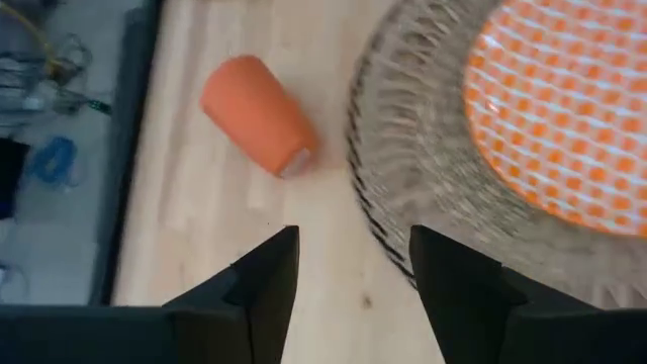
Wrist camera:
| true width of the cup at x=257, y=114 | 7.1 centimeters |
